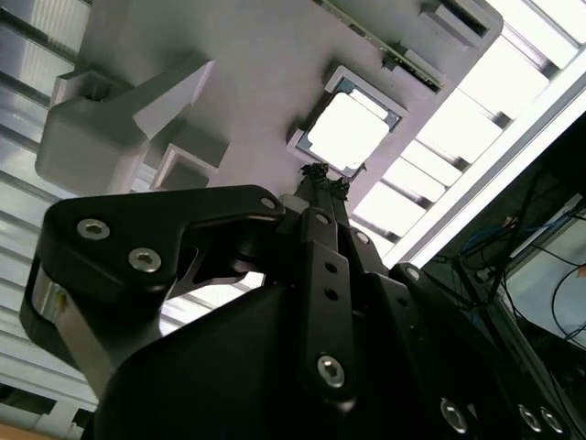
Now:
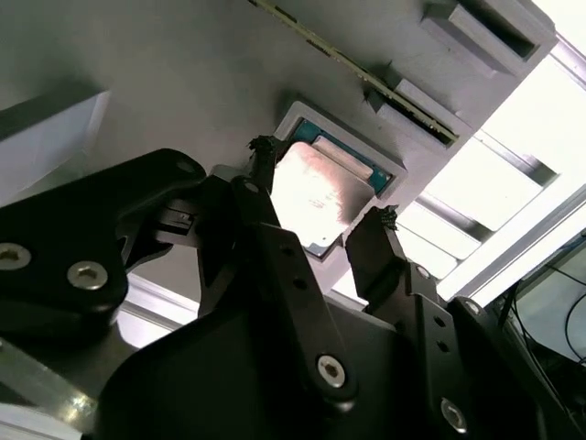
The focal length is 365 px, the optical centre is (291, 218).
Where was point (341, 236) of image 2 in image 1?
[364, 162]
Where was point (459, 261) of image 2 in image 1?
[446, 188]
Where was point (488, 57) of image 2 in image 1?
[461, 36]
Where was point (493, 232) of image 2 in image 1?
[470, 164]
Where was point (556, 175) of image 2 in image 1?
[512, 120]
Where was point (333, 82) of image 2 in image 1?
[363, 54]
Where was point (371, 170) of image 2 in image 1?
[386, 113]
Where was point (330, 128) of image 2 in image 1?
[361, 84]
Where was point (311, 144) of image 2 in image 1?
[348, 94]
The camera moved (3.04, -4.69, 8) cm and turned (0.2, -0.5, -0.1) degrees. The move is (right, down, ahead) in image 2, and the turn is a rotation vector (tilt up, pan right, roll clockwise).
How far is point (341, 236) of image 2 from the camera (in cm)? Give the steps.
In image 1: (364, 162)
Lens distortion: small
Corrected for the turn = (364, 162) rotated by (-0.2, 0.5, 0.1) degrees = (367, 163)
Parallax in y = 163 - 236 = -73 px
Pixels from centre = 163 - 218 = -55 px
Depth = (focal length · move down - pixels from centre · move ahead) / parallax = (365 · (-4.69) - (-55) · 8) / (-73) = (-1711.85 - (-440)) / (-73) = -1271.85 / (-73) = 17.4 cm
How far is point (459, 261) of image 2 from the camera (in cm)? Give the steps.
In image 1: (446, 188)
Lens distortion: small
Corrected for the turn = (446, 188) rotated by (-0.2, 0.5, 0.1) degrees = (450, 189)
Parallax in y = 189 - 261 = -72 px
Pixels from centre = 189 - 218 = -29 px
Depth = (focal length · move down - pixels from centre · move ahead) / parallax = (365 · (-4.69) - (-29) · 8) / (-72) = (-1711.85 - (-232)) / (-72) = -1479.85 / (-72) = 20.6 cm
